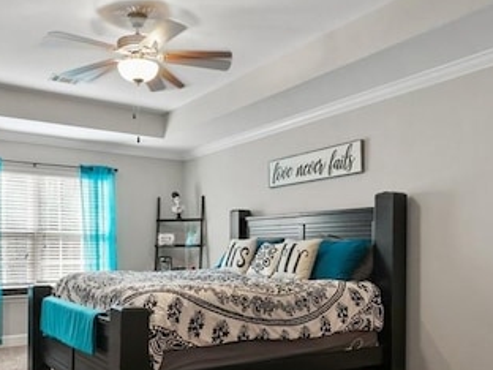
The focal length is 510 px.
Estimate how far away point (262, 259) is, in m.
4.379
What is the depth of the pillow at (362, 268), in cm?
390.0
